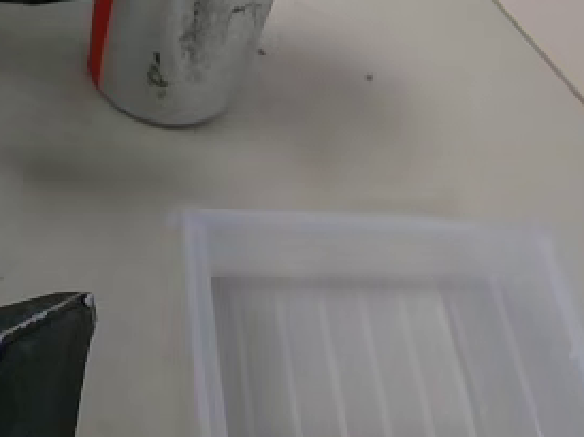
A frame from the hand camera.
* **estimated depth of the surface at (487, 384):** 24.9 cm
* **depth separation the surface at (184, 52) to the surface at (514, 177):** 6.0 cm
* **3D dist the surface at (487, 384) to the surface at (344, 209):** 6.9 cm
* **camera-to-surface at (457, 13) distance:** 35.1 cm
